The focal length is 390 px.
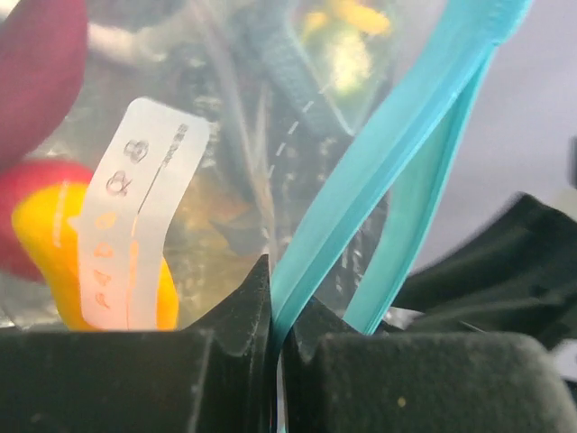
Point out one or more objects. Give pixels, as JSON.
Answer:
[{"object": "white label", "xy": [136, 216]}]

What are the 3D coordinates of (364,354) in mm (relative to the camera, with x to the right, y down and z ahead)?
(6, 11, 32)

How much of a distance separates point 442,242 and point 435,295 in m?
0.648

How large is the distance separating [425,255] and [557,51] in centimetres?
46.5

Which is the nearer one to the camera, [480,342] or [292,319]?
[480,342]

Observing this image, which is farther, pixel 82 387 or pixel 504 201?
pixel 504 201

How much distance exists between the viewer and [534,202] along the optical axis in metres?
0.251

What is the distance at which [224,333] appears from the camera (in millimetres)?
77

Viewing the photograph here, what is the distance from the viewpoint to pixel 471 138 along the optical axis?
0.827 m

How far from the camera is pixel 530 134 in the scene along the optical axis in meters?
0.758

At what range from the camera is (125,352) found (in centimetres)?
3.1

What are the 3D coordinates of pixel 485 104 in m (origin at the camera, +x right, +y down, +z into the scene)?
(0.408, -0.233, 0.813)

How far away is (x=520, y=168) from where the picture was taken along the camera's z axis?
0.764 metres

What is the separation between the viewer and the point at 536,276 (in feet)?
0.760

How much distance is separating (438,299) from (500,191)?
2.090 ft

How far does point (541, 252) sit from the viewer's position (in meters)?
0.238

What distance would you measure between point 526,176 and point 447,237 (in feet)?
0.626

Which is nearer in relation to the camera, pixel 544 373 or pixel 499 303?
pixel 544 373
